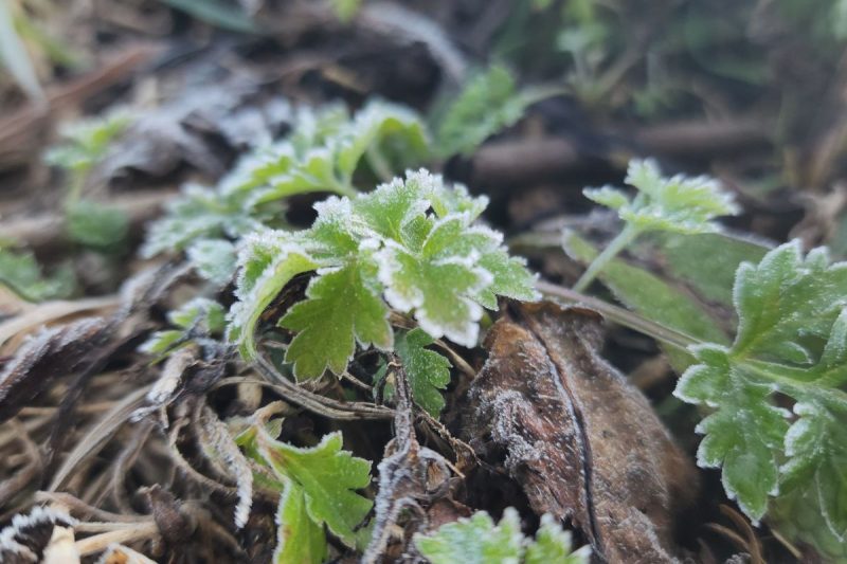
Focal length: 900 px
Work out how far the small branch at (317, 399) is from the camera's viewpoint.
5.0 inches.
Work out how far the point at (187, 393) is from the camera's viewpoint.
5.1 inches.
Work out how far the curled dry leaf at (578, 434) is from the camera's viewpoint.
5.0 inches.
Work out how far the point at (576, 313) is from the camera's viewpoint.
5.5 inches.
Work out how far the plant stem at (620, 316) is from the camera's viewpoint.
5.6 inches.
Work out how far the point at (202, 419) is from the camera's viewpoint.
5.1 inches.
distance camera the point at (335, 315)
4.7 inches.
